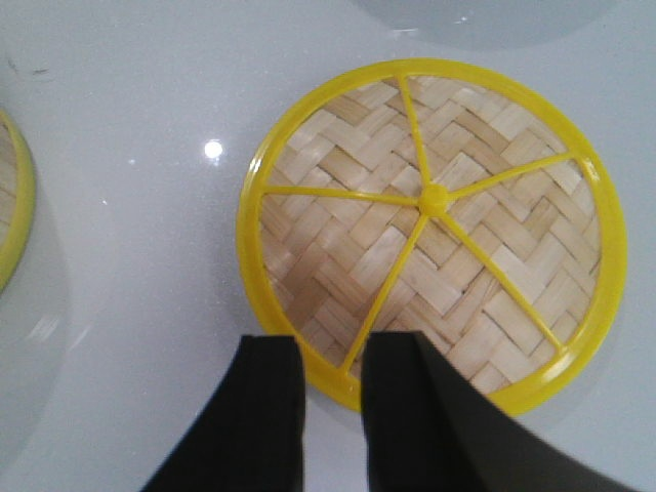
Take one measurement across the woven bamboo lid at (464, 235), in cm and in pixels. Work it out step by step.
Physical span ~ 21.4 cm
Opposite edges: (237, 230), (624, 240)
Apparent span = sqrt((624 - 237)**2 + (240 - 230)**2) = 387 px
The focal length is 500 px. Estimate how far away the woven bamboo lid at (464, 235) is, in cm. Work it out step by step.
Depth = focal length * physical span / apparent span = 500 * 21.4 / 387 = 27.6 cm
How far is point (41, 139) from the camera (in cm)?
33.2
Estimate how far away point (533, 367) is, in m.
0.26
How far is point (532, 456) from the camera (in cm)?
7.2
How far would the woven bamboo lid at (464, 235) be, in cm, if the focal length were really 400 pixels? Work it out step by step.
Depth = focal length * physical span / apparent span = 400 * 21.4 / 387 = 22.1 cm
